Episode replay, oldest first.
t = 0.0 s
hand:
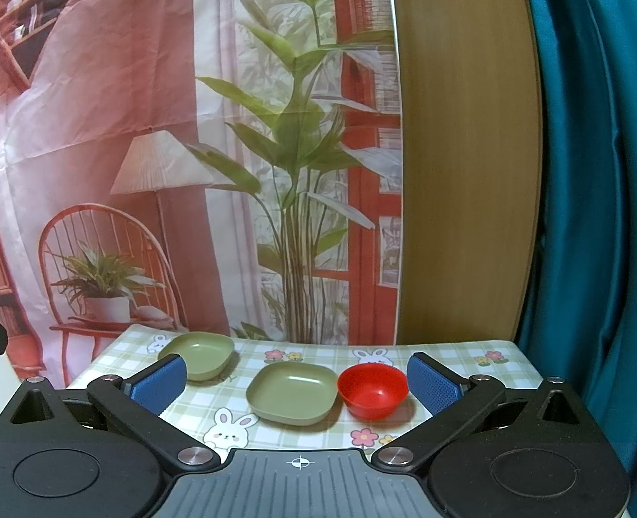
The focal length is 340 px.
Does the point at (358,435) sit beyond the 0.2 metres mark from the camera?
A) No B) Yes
B)
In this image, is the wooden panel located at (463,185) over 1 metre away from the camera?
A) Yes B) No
B)
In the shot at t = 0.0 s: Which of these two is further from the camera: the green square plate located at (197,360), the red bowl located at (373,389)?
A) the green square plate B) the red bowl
A)
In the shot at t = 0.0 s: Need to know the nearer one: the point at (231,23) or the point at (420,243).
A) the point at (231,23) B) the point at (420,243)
A)
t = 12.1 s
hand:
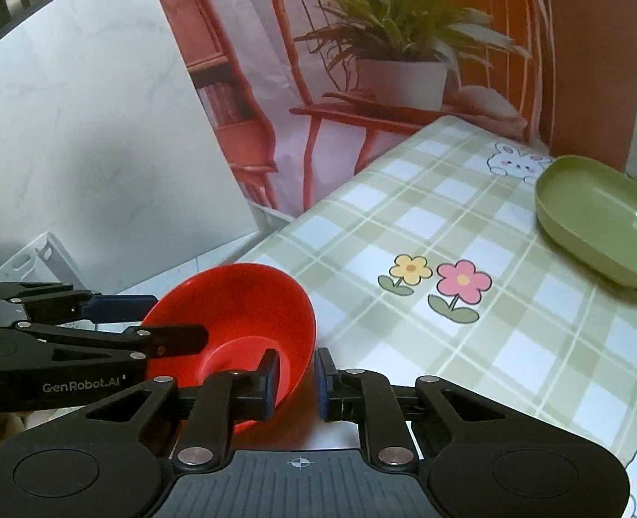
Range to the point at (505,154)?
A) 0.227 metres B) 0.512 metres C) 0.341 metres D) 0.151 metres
C)
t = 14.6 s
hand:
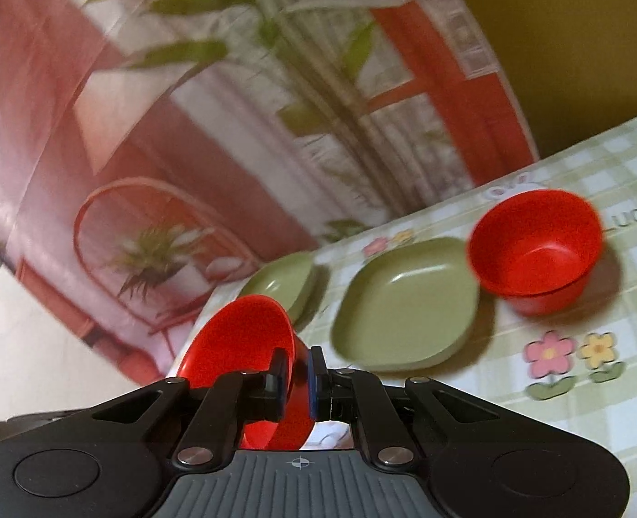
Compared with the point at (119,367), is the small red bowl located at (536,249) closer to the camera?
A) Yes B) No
A)
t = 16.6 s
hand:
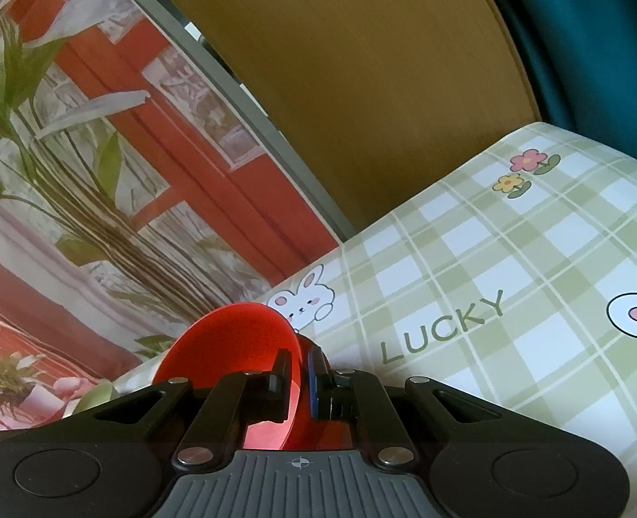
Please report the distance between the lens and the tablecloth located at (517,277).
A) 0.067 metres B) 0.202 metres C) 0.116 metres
B)
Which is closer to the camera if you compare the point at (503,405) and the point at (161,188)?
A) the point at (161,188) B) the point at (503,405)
B)
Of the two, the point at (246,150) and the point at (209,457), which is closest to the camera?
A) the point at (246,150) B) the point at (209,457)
B)
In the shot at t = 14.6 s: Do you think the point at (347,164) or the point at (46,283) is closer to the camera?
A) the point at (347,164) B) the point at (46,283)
A)
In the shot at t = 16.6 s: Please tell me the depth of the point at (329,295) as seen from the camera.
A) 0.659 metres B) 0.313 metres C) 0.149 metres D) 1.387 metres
B)
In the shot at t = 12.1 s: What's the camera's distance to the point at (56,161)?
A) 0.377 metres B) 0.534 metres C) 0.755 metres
C)
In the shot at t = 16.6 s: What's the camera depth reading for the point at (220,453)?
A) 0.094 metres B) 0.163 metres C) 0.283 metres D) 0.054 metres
D)
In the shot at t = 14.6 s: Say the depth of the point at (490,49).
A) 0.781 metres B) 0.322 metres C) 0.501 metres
B)
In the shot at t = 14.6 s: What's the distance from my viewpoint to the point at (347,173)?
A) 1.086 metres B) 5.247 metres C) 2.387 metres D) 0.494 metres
D)
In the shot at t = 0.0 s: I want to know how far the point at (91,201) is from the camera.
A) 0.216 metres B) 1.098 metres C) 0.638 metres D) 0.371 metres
C)
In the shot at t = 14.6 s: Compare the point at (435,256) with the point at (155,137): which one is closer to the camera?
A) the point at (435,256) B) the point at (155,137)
A)
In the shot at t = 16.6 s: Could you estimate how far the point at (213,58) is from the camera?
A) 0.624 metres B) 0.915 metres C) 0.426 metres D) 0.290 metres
D)
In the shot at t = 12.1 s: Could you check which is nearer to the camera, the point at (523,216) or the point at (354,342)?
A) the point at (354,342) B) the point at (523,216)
A)
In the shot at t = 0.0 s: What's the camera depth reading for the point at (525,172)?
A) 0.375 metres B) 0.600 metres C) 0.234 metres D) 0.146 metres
B)
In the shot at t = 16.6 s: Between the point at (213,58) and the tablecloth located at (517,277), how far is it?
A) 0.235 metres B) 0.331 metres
B)
